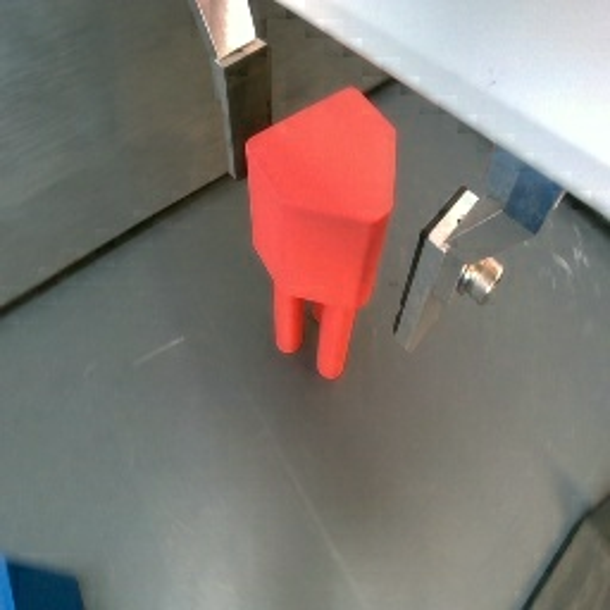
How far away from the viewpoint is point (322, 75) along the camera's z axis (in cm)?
28.8

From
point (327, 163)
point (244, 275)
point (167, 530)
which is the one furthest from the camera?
point (244, 275)

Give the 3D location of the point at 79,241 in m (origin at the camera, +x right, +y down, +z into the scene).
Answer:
(-0.134, -0.030, 0.227)

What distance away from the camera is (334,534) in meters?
0.175

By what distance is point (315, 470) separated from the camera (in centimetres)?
18.7

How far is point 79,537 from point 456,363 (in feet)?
0.673

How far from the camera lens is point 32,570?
0.134m

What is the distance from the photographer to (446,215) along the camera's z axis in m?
0.110

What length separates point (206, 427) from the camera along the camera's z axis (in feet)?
0.639

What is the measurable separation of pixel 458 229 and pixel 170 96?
0.205 m

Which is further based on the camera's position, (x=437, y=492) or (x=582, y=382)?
(x=582, y=382)

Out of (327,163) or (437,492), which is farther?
(437,492)

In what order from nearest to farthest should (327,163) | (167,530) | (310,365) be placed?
1. (327,163)
2. (167,530)
3. (310,365)

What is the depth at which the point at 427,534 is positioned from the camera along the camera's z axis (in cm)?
17.6

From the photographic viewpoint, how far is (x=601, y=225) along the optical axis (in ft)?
0.867

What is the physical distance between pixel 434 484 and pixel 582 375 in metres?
0.107

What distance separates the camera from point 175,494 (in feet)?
0.592

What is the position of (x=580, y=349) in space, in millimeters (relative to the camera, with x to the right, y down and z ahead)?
(169, 19, 221)

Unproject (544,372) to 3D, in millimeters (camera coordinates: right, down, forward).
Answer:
(142, 28, 214)

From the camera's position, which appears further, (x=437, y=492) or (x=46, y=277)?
(x=46, y=277)

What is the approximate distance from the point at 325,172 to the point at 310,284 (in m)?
0.034

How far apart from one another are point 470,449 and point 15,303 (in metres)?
0.268

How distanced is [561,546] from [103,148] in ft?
0.968
